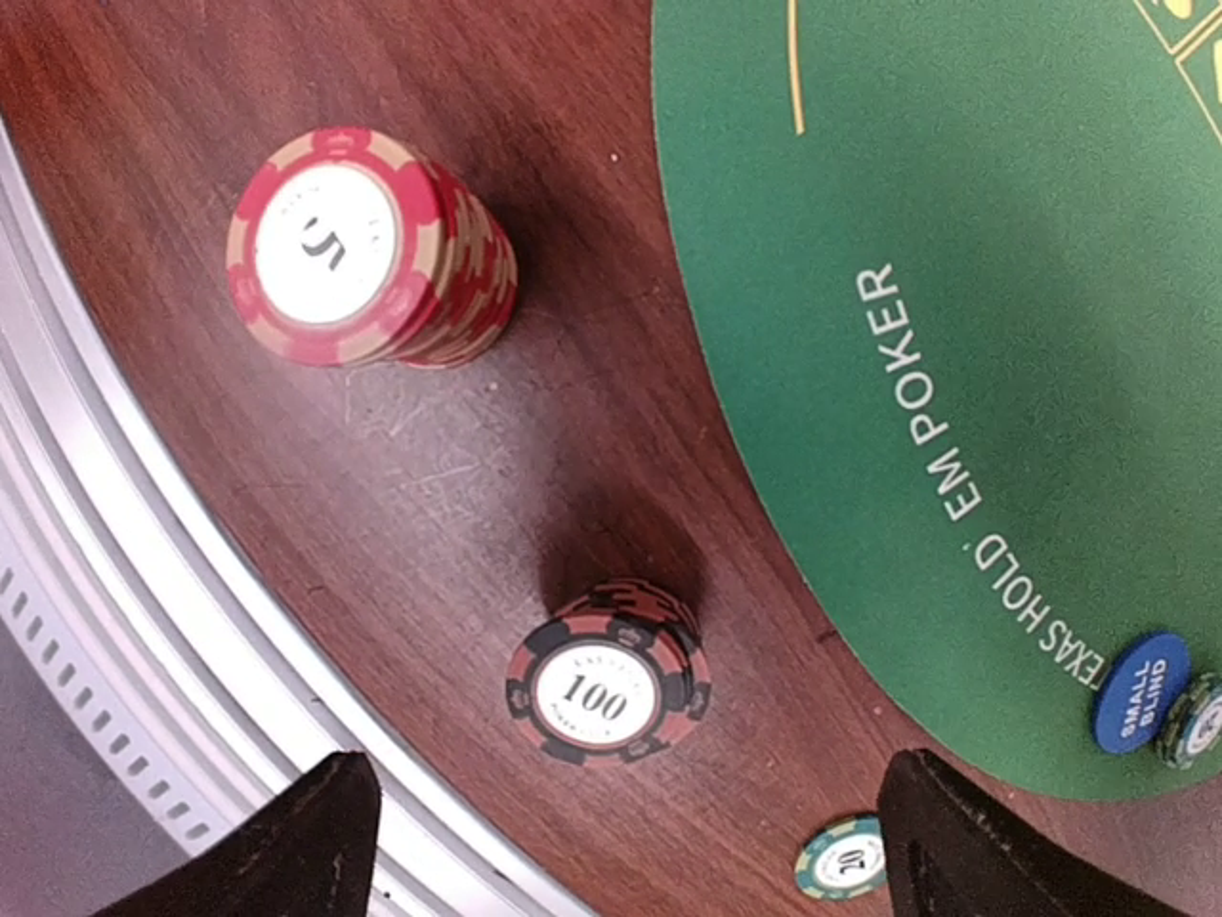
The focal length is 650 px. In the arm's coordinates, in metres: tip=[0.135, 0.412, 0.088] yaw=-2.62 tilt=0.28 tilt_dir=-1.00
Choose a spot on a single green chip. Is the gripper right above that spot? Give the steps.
Single green chip: at (841, 860)
Spot straight below the gripper: (633, 683)
Offset right in the image ≈ 0.068 m
Offset up in the image ≈ -0.094 m
Image right, in the arm's axes = (cos(yaw), sin(yaw)) = (cos(-2.62), sin(-2.62)) = (-0.867, -0.498)
Image up, in the arm's axes = (-sin(yaw), cos(yaw)) = (0.498, -0.867)
Move = offset right × image right + offset up × image up = 0.068 × (-0.867, -0.498) + (-0.094) × (0.498, -0.867) = (-0.106, 0.048) m
Target = tip + move = (0.135, 0.412) + (-0.106, 0.048) = (0.029, 0.460) m
Length of the move = √((-0.106)² + 0.048²) = 0.116 m
Lined up (within 0.02 m)? 0.116 ≥ 0.02, so no
